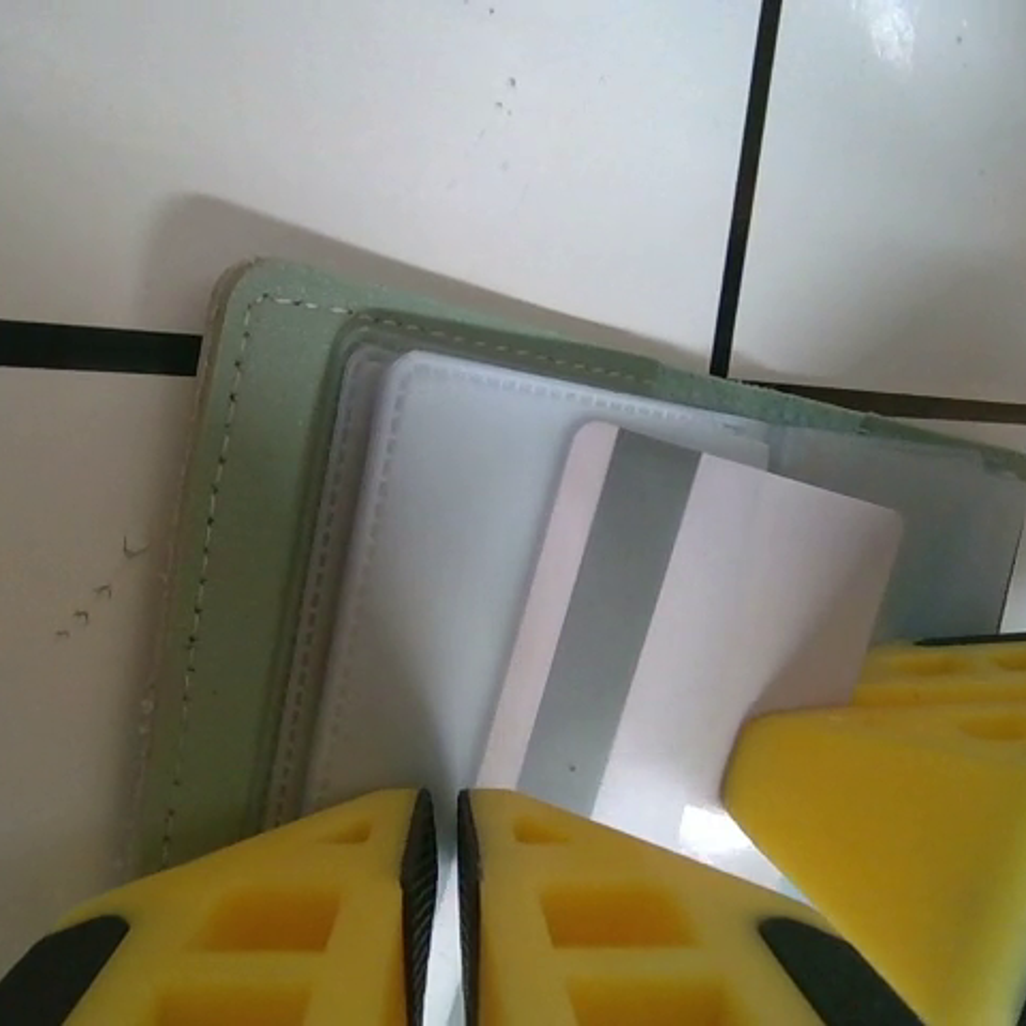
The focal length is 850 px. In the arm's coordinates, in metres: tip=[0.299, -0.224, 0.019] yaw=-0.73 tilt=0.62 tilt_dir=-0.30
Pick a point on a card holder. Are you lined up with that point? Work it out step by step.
Card holder: at (231, 537)
Spot straight below the gripper: (427, 813)
Gap right in the picture ~ -0.020 m
Gap up in the picture ~ 0.034 m
Picture right, in the arm's axes = (cos(yaw), sin(yaw)) = (cos(-0.73), sin(-0.73)) = (0.745, -0.667)
Picture up, in the arm's axes = (-sin(yaw), cos(yaw)) = (0.667, 0.745)
Move = gap right * picture right + gap up * picture up = -0.020 * (0.745, -0.667) + 0.034 * (0.667, 0.745) = (0.008, 0.039) m
Goal = tip + move = (0.299, -0.224) + (0.008, 0.039) = (0.307, -0.185) m
Distance to move = sqrt(0.008**2 + 0.039**2) = 0.040 m
Lined up (within 0.02 m)? 0.040 >= 0.02, so no
